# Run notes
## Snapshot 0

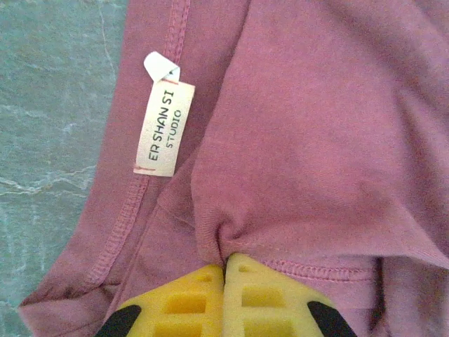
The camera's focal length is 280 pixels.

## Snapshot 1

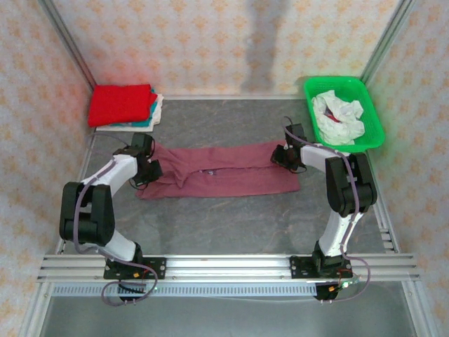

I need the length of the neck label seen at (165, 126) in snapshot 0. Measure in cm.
4

